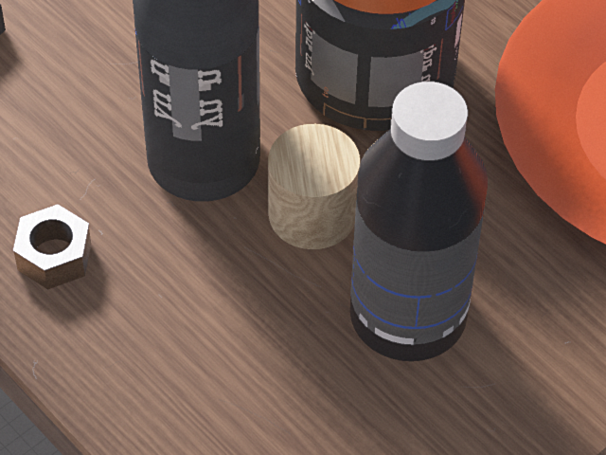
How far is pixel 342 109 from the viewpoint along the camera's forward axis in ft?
3.062

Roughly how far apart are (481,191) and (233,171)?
0.516 feet

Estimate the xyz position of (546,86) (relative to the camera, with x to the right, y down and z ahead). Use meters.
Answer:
(0.121, -0.070, 0.952)

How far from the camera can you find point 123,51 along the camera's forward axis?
3.201ft

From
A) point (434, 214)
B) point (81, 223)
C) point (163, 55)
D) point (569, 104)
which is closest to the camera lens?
point (434, 214)

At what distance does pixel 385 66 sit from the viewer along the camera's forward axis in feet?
2.955

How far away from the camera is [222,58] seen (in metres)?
0.839

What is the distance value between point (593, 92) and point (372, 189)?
0.211 meters

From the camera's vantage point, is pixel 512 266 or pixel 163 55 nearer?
pixel 163 55

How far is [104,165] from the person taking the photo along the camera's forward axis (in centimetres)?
93.4

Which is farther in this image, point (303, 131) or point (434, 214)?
point (303, 131)

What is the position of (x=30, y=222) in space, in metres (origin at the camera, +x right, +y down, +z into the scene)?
(-0.127, -0.002, 0.893)

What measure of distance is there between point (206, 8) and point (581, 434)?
0.251m

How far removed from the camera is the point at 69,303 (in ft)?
2.913

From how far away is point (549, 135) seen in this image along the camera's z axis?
93.5 cm

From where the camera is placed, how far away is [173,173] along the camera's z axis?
909 millimetres

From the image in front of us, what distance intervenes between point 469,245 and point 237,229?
144 mm
